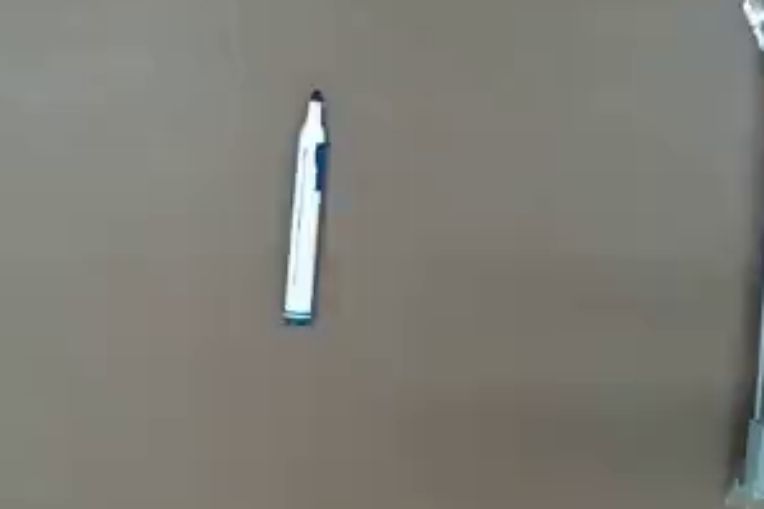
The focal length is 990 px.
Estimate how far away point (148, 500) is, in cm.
60.5
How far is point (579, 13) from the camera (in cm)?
56.9
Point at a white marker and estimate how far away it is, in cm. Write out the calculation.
Pixel: (314, 138)
Edge pixels: (297, 324), (315, 93)
Apparent size = sqrt((315 - 297)^2 + (324 - 93)^2) = 232 px
Real size ≈ 13.5 cm
Depth = focal length * real size / apparent size = 990 * 13.5 / 232 = 57.6 cm
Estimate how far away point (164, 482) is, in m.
0.604
